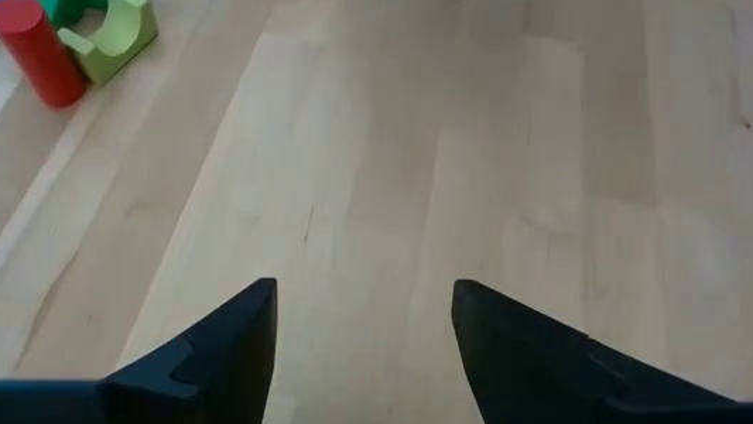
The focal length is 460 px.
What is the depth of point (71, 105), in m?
0.30
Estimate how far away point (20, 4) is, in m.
0.25
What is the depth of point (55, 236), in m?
0.26
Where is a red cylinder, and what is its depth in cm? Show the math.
Pixel: (17, 19)
Endpoints: (18, 63), (57, 36)
Span in pixels = sqrt((57 - 18)^2 + (63 - 36)^2) = 47 px
Real span ≈ 2.7 cm
Distance from the camera = focal length * real span / span in pixels = 460 * 2.7 / 47 = 26.4 cm
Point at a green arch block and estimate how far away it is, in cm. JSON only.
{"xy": [105, 51], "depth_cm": 30.1}
